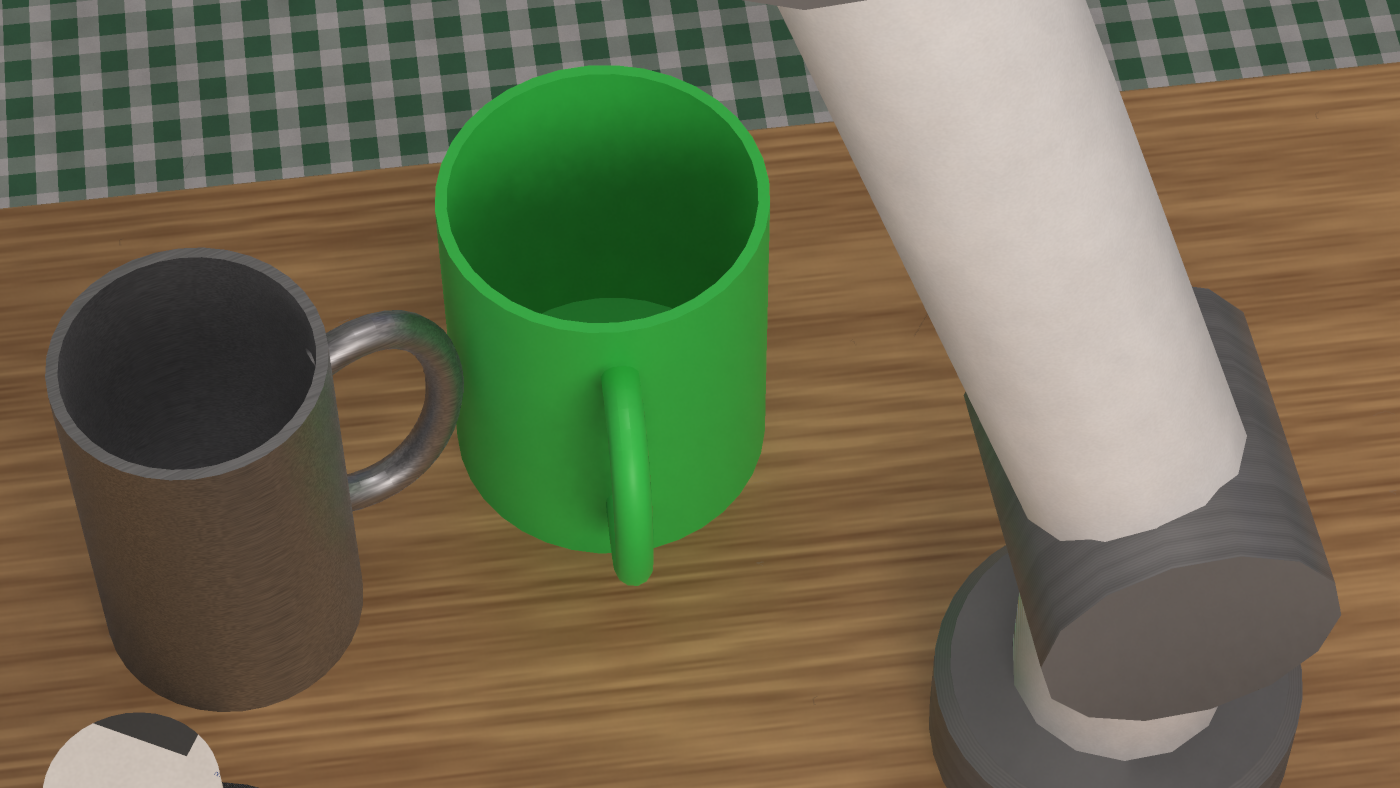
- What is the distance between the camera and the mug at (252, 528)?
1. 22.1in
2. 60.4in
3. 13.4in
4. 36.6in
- 4
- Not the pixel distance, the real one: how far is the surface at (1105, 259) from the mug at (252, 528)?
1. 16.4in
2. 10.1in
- 2
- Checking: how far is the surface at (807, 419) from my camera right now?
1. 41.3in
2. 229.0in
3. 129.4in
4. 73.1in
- 1
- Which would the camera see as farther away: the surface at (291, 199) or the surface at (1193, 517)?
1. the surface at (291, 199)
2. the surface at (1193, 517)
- 1
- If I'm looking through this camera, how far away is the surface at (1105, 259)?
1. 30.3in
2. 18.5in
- 1
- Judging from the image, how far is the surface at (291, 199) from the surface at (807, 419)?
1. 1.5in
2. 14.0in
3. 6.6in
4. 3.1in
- 3
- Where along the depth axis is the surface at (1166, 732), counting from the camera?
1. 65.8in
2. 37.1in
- 2
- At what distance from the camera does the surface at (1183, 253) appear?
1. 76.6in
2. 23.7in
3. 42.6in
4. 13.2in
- 3
